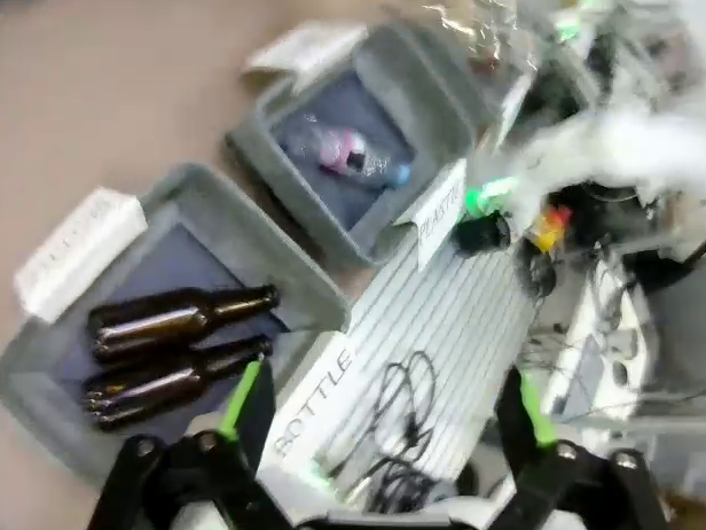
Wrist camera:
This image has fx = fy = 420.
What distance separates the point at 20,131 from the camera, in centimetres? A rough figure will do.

~32 cm

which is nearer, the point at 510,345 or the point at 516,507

The point at 516,507

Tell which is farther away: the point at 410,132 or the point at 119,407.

The point at 410,132

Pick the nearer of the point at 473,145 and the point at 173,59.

The point at 173,59

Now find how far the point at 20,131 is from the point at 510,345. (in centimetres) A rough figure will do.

~102 cm

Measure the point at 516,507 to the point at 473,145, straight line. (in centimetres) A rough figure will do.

~56 cm

